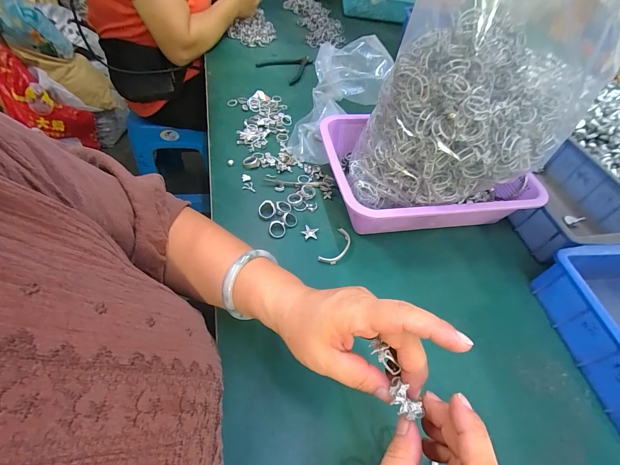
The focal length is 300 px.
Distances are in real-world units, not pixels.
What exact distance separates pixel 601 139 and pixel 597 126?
0.03m

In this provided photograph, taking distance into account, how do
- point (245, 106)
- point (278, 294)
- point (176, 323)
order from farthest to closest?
1. point (245, 106)
2. point (278, 294)
3. point (176, 323)

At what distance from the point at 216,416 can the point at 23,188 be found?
19.2 centimetres

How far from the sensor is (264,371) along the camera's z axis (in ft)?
1.02

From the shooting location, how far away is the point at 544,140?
1.062ft

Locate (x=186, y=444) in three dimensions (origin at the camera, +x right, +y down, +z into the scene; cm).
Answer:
(-7.9, 13.5, 19.1)

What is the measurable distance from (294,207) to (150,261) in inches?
9.36

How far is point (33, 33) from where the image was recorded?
1.12 metres

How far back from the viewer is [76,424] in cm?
14.7

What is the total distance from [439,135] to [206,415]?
32.6cm

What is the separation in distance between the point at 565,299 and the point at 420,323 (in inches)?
12.08

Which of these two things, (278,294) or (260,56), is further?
(260,56)

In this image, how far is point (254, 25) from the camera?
32.50 inches

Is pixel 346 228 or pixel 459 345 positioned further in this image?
pixel 346 228

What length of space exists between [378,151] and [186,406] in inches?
12.64

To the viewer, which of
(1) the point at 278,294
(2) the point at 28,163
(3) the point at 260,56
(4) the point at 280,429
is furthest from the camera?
(3) the point at 260,56

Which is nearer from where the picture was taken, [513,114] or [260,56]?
[513,114]

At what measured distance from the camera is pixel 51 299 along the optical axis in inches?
6.09

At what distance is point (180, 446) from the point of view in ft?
0.61

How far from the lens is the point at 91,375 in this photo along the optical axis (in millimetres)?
158

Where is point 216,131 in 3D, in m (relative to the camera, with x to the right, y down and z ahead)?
(-0.175, -0.189, 0.556)

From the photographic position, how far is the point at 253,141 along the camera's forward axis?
0.54 meters

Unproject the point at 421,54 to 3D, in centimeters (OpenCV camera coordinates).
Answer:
(11.7, -18.7, 31.3)
